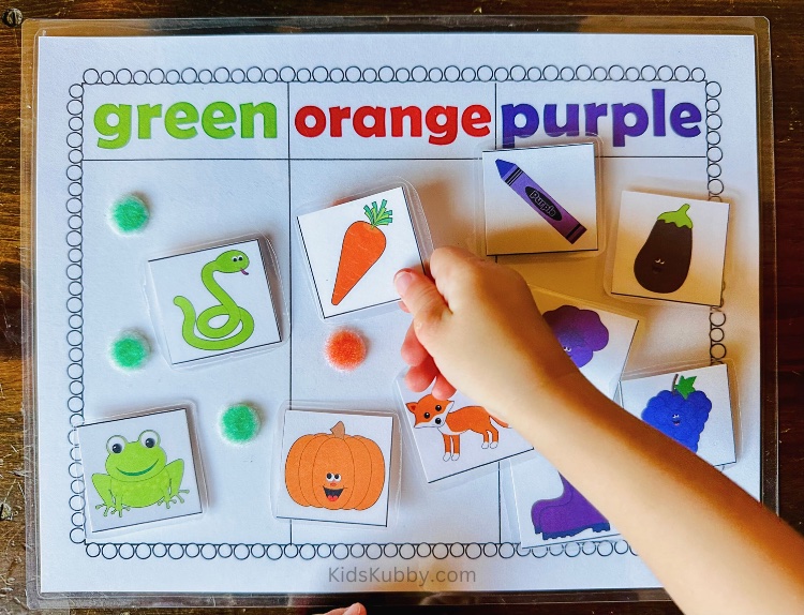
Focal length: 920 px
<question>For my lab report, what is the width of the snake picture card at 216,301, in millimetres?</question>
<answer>~46 mm</answer>
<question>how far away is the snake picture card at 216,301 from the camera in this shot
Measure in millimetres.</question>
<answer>~356 mm</answer>
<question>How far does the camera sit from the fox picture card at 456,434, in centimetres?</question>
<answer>~35.7 cm</answer>
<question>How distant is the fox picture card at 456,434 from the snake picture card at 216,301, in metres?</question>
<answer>~0.107 m</answer>
